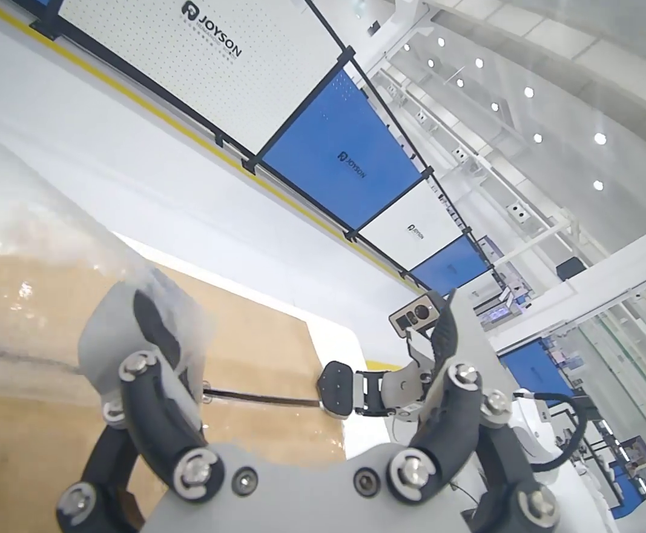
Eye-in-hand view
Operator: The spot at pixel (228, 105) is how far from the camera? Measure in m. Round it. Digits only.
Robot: 2.11
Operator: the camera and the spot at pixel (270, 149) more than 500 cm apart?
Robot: no
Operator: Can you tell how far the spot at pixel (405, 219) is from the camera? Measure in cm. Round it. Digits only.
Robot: 360
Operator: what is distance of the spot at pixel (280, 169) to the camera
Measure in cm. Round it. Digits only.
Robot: 263
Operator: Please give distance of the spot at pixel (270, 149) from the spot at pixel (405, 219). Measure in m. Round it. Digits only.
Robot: 1.89
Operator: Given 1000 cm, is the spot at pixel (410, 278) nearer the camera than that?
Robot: yes
